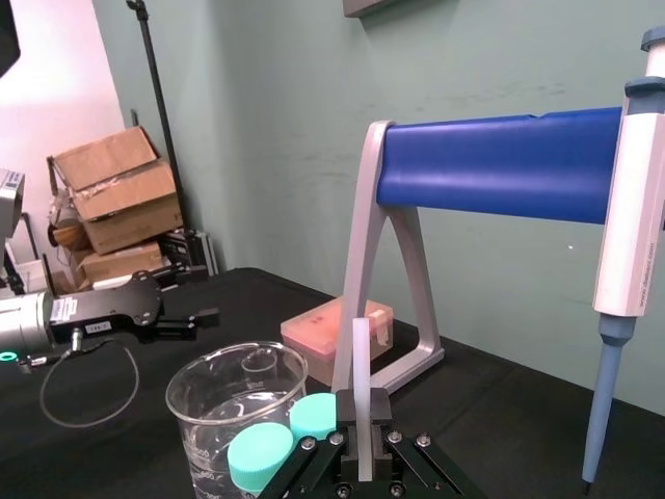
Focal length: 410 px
### Can you see whether point (48, 229) or point (272, 67) is farther from the camera?
point (48, 229)

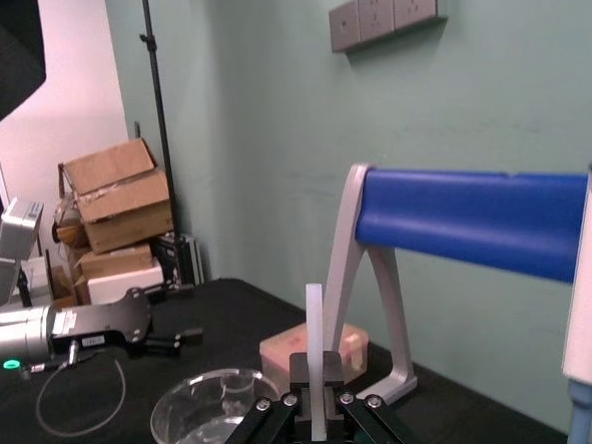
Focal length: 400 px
### Can you see whether point (105, 145) or point (189, 132) is farther from the camera?
point (105, 145)

